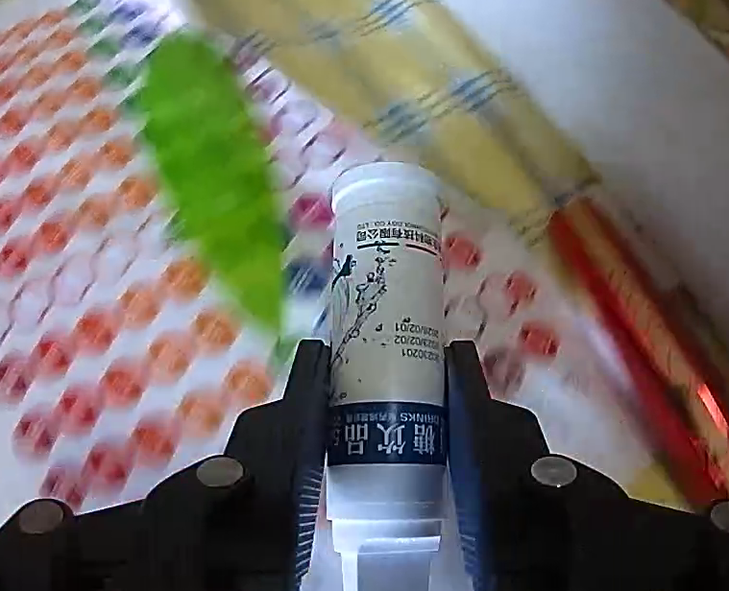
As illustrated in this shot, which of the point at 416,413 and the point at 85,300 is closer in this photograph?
the point at 416,413

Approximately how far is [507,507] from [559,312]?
79mm

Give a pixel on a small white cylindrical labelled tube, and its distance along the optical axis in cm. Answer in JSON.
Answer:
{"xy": [386, 323], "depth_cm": 10.9}

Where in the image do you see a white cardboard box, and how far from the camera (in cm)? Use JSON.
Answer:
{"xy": [581, 35], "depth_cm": 13.1}

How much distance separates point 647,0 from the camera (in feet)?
0.34

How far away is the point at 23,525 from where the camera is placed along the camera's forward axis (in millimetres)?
67

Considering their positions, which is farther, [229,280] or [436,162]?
[436,162]

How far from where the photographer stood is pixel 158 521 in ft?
0.24

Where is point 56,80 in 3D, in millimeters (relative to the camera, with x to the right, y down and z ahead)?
(-100, -66, 163)

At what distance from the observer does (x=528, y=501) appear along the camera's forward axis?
0.260ft

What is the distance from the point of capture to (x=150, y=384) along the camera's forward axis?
0.428ft

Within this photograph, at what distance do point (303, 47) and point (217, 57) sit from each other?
2.8 cm

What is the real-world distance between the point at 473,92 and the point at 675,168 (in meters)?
0.07

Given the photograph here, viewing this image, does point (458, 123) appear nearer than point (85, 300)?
No

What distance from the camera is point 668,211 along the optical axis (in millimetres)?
138

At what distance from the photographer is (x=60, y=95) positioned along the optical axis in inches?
6.34

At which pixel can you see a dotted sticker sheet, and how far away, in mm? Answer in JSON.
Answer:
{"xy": [24, 170], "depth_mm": 149}

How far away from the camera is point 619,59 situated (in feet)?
0.40

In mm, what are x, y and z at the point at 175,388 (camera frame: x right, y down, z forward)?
(-43, 22, 131)

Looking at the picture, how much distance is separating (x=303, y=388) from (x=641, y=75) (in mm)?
100
